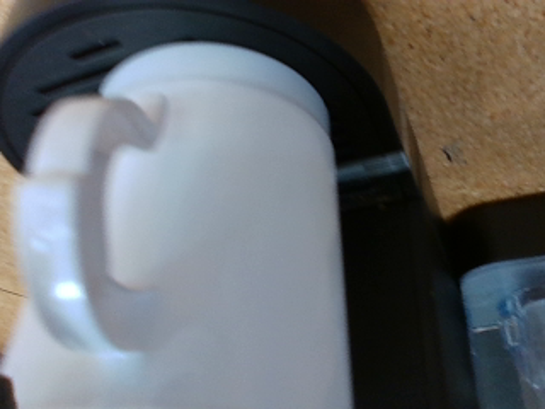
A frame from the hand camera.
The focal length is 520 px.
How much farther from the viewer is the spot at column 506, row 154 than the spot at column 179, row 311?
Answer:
~11.5cm
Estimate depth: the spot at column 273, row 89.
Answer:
~12.1cm
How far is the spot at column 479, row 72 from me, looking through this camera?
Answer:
~16.9cm
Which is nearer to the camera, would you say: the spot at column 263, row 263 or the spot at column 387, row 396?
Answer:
The spot at column 263, row 263
